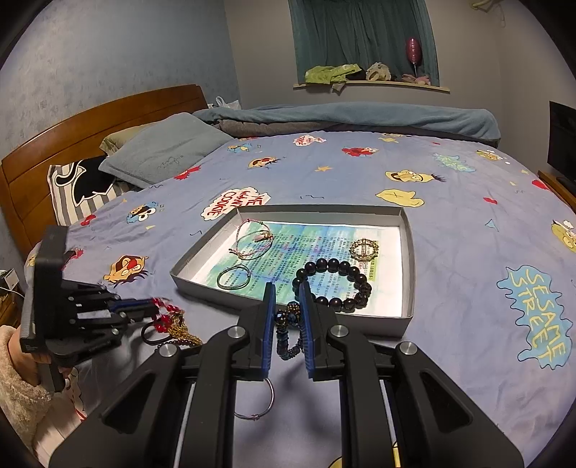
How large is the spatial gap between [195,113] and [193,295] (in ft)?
4.95

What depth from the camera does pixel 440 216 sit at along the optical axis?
0.31m

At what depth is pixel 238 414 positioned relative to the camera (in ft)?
0.45

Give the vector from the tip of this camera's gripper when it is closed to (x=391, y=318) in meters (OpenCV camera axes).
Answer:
(0.086, 0.031, 0.029)

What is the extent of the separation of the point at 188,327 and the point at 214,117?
1.40 m

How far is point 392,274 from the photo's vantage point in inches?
9.35

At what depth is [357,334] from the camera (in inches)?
3.01

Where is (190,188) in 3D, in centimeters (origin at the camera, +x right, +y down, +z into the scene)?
(-29.3, -14.7, 63.6)

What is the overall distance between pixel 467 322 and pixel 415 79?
8.557ft

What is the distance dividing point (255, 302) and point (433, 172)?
1.820 feet

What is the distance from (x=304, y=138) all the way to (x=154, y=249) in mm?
796

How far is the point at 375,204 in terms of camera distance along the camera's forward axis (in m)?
0.39

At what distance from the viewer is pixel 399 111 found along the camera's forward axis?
88.7 centimetres

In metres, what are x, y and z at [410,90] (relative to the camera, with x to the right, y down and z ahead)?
(1.210, -1.406, 1.532)

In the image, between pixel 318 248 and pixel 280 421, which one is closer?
pixel 280 421

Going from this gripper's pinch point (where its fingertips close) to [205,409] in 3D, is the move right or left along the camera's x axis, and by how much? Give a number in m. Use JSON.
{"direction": "left", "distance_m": 0.023}

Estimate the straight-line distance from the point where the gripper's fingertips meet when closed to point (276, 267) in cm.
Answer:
16.5

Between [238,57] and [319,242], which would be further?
[238,57]

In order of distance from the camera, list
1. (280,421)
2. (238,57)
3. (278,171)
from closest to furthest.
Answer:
1. (280,421)
2. (278,171)
3. (238,57)

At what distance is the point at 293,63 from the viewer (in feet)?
5.82

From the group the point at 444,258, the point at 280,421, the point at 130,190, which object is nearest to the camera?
the point at 280,421

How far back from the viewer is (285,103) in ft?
6.80

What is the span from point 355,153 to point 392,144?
21.8 centimetres

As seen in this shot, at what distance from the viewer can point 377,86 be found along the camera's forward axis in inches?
65.14

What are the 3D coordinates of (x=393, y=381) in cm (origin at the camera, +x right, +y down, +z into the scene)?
(3.9, 5.2, 6.0)

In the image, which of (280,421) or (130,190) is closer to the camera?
(280,421)

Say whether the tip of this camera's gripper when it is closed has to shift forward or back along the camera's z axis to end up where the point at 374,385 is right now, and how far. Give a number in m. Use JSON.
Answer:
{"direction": "back", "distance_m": 0.078}
